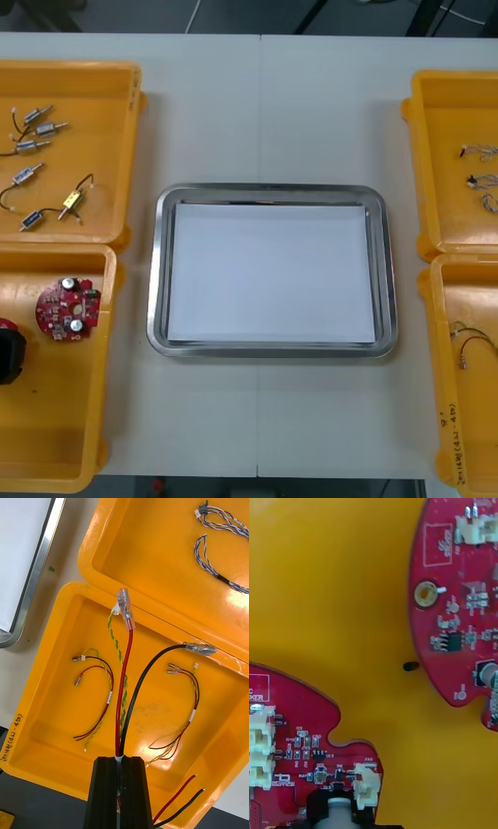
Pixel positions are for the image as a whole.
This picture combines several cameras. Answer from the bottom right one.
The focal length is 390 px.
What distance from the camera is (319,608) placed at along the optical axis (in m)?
0.108

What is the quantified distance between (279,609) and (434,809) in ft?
0.288

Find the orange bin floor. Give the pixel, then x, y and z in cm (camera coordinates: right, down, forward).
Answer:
(261, 545), at (-2.9, -3.1, 9.9)

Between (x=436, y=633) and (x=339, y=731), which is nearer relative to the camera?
(x=436, y=633)

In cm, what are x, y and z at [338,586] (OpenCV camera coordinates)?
(-1.0, -2.1, 10.7)

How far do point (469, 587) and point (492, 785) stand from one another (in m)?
0.076

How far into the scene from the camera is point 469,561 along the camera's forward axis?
0.097 meters

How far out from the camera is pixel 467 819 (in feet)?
0.473

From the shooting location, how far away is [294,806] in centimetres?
10.8

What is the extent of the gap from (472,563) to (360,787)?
0.064m

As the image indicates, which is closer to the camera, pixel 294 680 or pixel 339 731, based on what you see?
pixel 294 680

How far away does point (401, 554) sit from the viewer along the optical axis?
0.352 feet

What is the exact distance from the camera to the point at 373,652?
4.55 inches

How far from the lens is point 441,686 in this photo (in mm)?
107

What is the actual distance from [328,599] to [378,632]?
18 millimetres

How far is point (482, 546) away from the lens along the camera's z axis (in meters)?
0.097

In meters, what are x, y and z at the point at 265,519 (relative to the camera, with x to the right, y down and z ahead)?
(-0.028, -0.037, 0.097)
